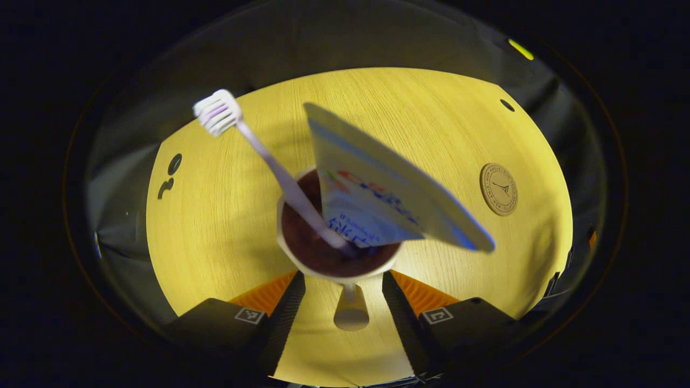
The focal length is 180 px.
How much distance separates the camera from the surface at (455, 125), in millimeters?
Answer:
217 mm
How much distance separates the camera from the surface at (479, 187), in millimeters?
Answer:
188 mm
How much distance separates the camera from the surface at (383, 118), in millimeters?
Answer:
221 mm
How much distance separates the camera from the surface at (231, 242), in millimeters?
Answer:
179 mm
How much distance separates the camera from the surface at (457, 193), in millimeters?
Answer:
187 mm
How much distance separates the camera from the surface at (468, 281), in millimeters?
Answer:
154 mm
